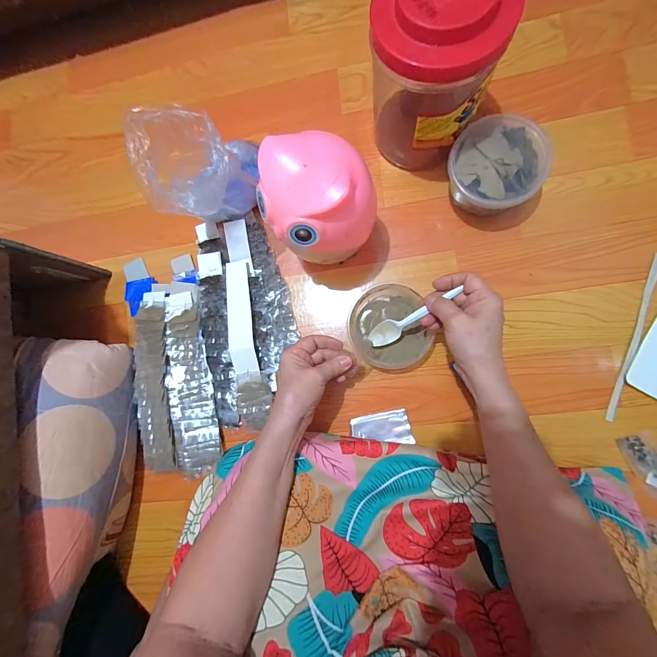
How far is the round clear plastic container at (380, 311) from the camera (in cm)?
44.9
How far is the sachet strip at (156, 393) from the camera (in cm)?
47.7
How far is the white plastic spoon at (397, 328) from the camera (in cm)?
40.2
